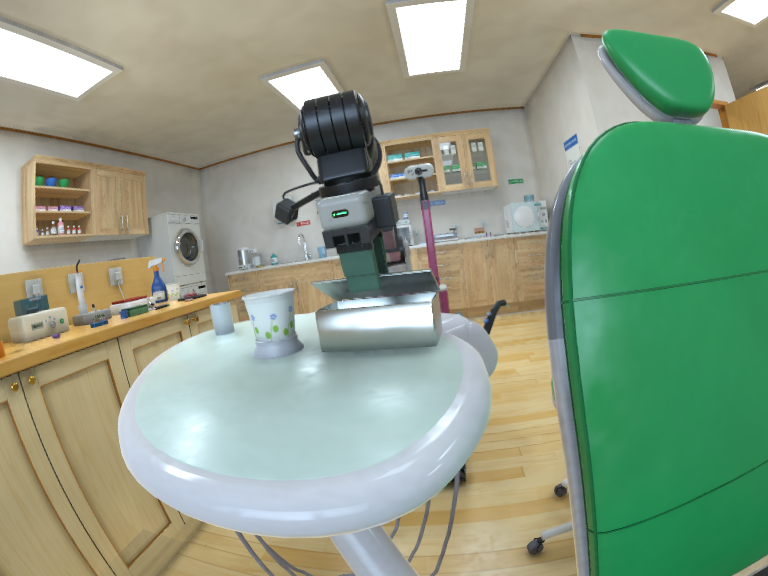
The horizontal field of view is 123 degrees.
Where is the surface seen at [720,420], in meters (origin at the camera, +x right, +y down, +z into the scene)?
(0.371, 0.146, 0.249)

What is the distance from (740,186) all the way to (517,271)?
3.678 meters

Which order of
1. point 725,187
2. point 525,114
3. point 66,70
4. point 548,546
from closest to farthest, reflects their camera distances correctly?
point 725,187 → point 548,546 → point 66,70 → point 525,114

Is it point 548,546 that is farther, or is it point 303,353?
point 548,546

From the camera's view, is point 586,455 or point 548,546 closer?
point 586,455

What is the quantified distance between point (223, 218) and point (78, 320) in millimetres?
4219

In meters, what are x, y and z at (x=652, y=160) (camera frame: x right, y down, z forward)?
(0.298, -0.141, 0.300)

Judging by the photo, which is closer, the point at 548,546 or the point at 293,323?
the point at 293,323

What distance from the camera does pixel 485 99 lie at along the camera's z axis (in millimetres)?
3780

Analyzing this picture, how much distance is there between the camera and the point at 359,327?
0.433 meters

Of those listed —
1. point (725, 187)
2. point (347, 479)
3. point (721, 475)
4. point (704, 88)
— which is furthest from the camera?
point (704, 88)

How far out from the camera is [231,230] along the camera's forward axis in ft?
15.934

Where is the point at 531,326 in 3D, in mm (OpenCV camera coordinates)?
(1454, 380, 3303)

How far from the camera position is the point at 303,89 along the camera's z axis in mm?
2957

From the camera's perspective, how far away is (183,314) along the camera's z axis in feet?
3.937

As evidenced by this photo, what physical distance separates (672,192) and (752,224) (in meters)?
0.147

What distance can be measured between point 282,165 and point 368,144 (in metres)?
4.721

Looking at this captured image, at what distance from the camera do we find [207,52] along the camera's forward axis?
6.562ft

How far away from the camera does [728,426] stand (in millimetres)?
245

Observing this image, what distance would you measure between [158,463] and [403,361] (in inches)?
10.15

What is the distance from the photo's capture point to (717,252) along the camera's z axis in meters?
0.275

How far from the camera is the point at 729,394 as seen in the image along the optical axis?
0.251 m

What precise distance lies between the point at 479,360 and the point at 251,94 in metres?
3.454
